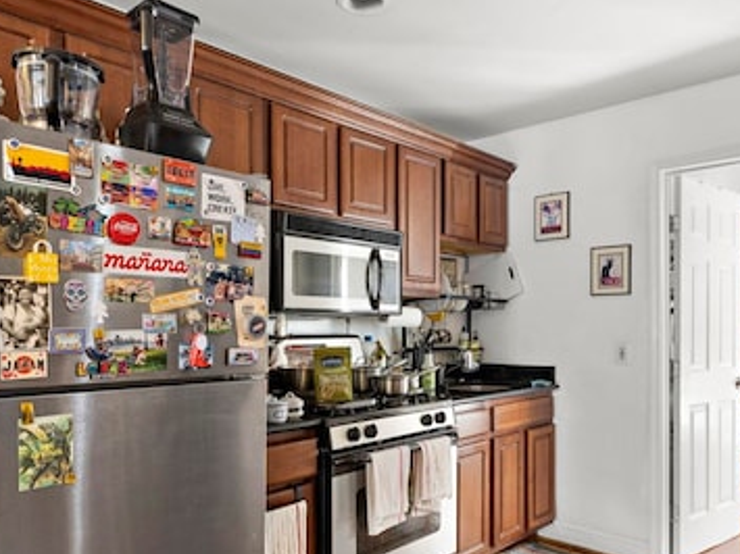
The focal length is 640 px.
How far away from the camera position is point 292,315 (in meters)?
3.14

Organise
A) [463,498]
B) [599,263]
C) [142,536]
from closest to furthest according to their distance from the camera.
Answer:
1. [142,536]
2. [463,498]
3. [599,263]

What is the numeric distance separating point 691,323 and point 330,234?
2.12 metres

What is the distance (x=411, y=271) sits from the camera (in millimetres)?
3433

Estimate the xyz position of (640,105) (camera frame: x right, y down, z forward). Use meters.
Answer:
(1.49, -0.94, 3.56)

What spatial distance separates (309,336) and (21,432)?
186 cm

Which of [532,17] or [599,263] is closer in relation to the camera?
[532,17]

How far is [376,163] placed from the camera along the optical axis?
10.6 feet

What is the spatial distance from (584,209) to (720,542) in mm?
2121

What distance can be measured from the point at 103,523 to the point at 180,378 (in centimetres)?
40

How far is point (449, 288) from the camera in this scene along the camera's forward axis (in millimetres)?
3905

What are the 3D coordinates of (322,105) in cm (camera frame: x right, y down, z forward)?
(-22, -77, 293)

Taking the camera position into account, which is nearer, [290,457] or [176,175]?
[176,175]

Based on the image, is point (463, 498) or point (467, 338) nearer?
point (463, 498)

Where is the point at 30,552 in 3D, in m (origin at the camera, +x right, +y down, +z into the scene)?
(-0.76, 0.62, 1.39)

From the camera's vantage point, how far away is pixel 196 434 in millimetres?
1702

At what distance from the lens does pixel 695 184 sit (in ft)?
11.8

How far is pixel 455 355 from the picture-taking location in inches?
161

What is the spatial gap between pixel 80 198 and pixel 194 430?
2.16 feet

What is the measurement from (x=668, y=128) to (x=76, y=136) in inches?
119

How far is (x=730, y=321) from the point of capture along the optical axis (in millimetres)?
3897

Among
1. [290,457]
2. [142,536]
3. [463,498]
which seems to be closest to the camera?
[142,536]

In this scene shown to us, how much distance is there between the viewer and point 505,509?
133 inches
